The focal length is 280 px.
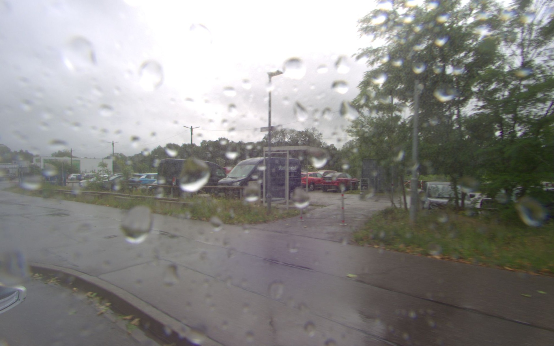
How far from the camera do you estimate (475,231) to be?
5750 mm

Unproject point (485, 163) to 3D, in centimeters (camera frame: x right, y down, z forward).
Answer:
(597, -41, 813)

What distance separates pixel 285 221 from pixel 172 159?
436 inches

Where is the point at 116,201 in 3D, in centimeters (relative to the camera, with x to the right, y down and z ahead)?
(-746, 102, 1316)

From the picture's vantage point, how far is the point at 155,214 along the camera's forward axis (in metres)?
9.40

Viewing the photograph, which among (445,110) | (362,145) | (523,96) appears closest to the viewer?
(523,96)

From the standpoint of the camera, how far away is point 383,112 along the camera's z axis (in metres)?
11.2

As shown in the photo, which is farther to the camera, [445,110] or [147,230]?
[445,110]

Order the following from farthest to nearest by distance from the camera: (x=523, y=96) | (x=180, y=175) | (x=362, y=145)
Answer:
(x=180, y=175), (x=362, y=145), (x=523, y=96)

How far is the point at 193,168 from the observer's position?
58.5 feet

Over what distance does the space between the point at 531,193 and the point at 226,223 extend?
731cm

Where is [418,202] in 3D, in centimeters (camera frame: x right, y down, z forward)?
(342, 57, 685)

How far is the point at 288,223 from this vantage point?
7992 mm

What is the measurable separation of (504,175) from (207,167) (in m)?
15.6

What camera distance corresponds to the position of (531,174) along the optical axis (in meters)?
6.21

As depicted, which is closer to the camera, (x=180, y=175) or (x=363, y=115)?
(x=363, y=115)

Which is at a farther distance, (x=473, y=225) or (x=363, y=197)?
(x=363, y=197)

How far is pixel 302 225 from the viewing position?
25.2 ft

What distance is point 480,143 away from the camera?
849cm

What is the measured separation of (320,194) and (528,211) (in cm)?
1471

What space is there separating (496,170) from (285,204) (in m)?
8.22

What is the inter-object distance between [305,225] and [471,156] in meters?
4.44

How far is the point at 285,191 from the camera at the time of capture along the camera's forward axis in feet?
45.1
